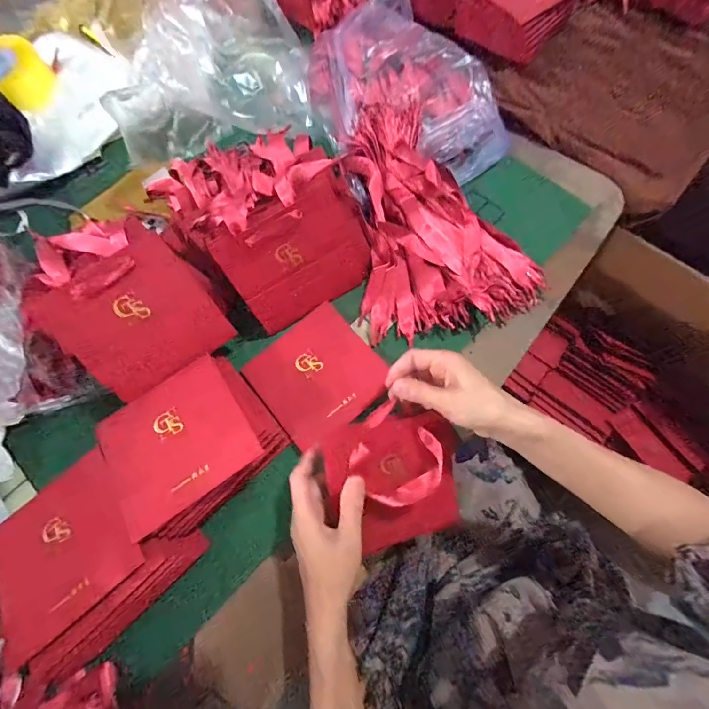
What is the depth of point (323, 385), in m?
0.448
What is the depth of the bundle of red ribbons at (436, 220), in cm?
48.4
